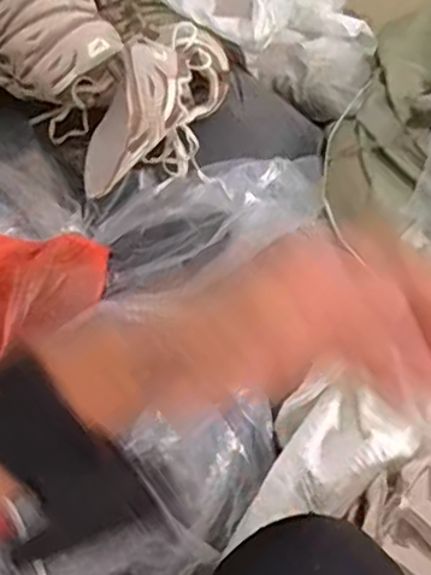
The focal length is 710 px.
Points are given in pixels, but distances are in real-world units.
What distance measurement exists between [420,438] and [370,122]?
1.814ft

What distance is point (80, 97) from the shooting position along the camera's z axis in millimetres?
1039

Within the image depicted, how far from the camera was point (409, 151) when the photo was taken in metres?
1.10

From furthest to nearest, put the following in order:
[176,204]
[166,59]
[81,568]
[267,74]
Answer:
[267,74], [176,204], [166,59], [81,568]

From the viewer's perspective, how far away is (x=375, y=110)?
117.4cm

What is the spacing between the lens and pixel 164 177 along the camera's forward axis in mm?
1090

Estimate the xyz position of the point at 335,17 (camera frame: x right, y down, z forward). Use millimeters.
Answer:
(220, -496, 1305)

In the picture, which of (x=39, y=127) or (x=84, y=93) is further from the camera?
(x=39, y=127)

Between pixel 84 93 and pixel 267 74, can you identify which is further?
pixel 267 74

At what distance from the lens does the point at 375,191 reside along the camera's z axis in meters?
1.09

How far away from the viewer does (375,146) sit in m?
1.14

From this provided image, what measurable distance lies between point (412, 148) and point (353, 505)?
56.7cm

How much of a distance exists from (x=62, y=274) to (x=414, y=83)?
656 mm

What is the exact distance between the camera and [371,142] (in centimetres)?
114.6

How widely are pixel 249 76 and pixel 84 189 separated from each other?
1.409 ft

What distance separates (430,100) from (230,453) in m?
0.69

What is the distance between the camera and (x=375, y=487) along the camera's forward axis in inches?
30.74

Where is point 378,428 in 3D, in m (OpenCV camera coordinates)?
(0.181, 0.157, 0.809)

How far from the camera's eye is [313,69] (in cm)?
128.2

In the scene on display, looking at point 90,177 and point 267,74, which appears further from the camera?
point 267,74

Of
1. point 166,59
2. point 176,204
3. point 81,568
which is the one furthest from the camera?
point 176,204

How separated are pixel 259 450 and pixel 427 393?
0.19 m

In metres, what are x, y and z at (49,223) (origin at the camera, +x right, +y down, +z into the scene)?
(-0.252, -0.097, 1.067)
